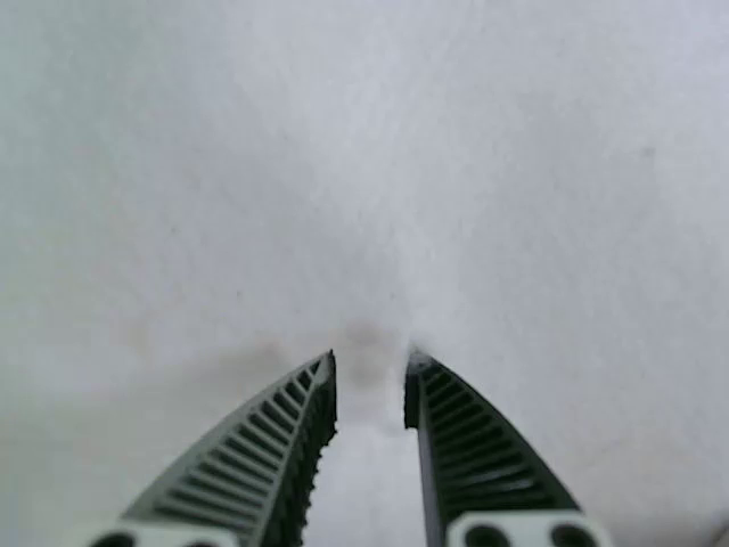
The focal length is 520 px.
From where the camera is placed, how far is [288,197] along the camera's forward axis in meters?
0.132

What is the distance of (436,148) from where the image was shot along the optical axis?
133 millimetres

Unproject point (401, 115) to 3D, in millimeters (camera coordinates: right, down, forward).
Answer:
(12, -38, 131)

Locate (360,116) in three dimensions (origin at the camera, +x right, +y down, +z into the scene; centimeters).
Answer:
(0.2, -3.8, 13.1)

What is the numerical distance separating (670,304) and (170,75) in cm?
14.2

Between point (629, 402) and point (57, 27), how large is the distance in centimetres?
17.5

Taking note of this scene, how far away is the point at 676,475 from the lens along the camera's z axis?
0.475ft

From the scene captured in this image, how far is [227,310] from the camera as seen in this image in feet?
0.438

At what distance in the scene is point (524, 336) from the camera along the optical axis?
139 millimetres

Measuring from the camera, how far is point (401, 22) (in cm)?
13.0

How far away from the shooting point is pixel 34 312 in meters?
0.131

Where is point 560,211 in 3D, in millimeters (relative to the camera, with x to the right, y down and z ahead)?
(55, -15, 136)

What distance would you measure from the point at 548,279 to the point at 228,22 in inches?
4.10

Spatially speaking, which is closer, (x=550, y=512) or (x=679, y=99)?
(x=550, y=512)

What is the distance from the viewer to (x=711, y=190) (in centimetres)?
13.7

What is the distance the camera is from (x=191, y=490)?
0.084m

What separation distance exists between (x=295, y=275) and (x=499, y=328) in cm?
5.6

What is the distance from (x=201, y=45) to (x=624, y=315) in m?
0.129

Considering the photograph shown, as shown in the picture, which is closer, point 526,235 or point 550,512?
point 550,512

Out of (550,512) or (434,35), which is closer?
(550,512)

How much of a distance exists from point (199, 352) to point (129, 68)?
72 mm
